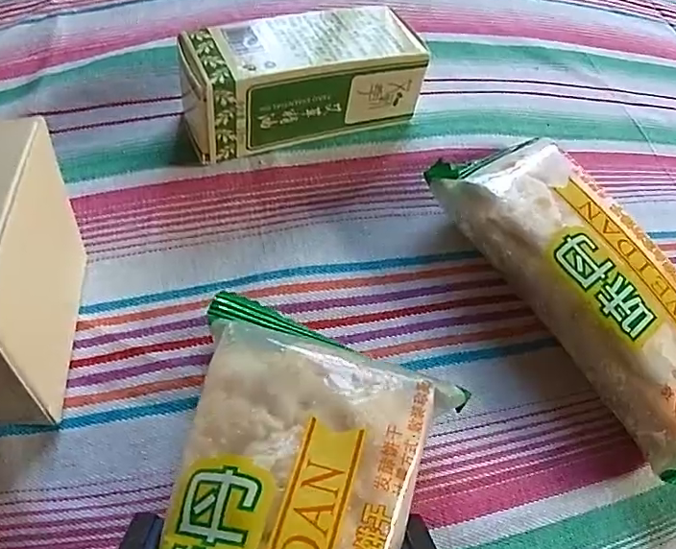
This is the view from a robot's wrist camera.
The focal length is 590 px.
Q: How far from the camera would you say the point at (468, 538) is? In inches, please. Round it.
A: Approximately 5 in.
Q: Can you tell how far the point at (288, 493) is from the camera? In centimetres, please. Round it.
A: The camera is 10 cm from the point at (288, 493).
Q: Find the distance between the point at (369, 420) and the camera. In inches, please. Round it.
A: Estimated at 4 in.
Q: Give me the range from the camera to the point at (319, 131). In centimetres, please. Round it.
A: Depth: 18 cm.
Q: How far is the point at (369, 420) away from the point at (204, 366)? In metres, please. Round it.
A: Just about 0.05 m.
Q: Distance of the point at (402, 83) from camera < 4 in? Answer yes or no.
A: No
